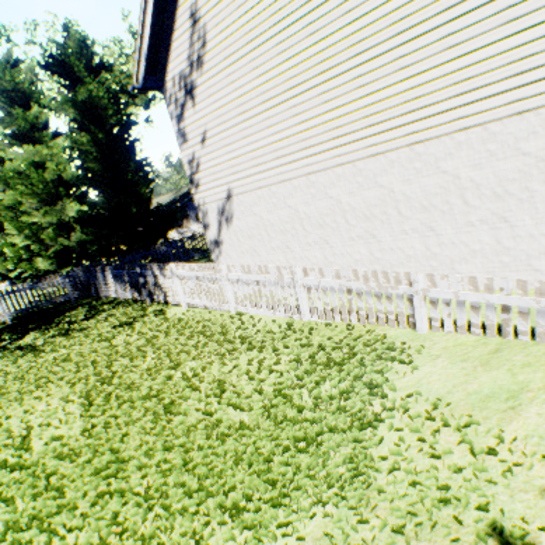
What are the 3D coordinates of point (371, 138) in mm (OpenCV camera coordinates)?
(1831, -2395, 8417)

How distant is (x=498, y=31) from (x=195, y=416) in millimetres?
6637

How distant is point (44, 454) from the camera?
560 cm

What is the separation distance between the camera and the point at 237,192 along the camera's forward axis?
1175 cm

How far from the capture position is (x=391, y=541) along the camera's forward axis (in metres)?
2.94

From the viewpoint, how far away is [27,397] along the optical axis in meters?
7.98

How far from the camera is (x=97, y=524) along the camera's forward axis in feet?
12.5

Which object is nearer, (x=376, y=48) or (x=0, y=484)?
(x=0, y=484)

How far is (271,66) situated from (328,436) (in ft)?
26.2

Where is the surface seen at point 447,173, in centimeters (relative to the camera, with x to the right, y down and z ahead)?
(291, -161, 752)

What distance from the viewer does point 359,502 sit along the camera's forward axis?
3.40m

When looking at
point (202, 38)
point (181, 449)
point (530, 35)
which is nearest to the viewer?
point (181, 449)

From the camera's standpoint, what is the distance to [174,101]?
12.6 m

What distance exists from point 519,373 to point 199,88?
996 cm

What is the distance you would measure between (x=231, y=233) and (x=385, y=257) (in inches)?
194

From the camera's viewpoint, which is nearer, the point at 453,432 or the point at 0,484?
the point at 453,432

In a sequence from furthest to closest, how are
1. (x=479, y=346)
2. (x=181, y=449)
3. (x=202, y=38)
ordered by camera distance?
1. (x=202, y=38)
2. (x=479, y=346)
3. (x=181, y=449)

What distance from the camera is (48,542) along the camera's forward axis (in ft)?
12.2

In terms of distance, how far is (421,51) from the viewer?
7.35 metres

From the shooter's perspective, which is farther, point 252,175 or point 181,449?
point 252,175

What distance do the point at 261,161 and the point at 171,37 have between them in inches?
157

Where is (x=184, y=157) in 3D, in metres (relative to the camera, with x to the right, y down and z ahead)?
(-2.41, -3.09, 13.02)

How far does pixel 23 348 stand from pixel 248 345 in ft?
27.5
